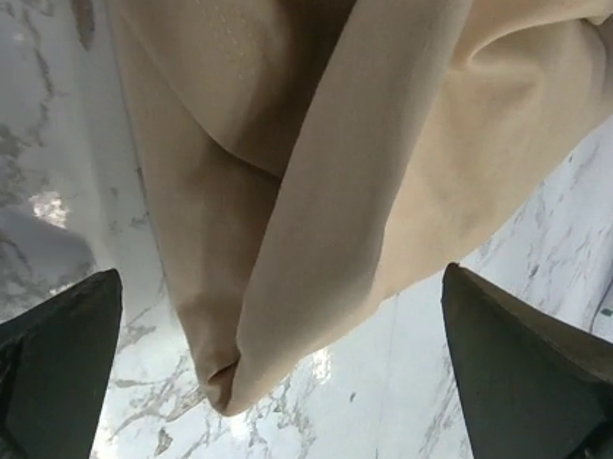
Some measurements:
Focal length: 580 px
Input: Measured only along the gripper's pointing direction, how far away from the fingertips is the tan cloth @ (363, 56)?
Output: About 0.8 in.
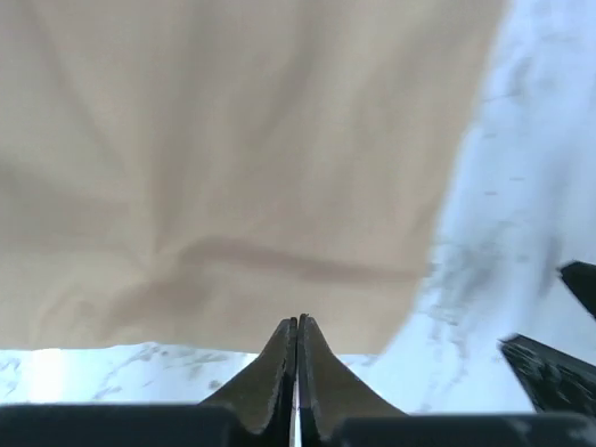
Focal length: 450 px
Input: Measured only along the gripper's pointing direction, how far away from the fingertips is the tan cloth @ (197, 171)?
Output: About 4.3 in.
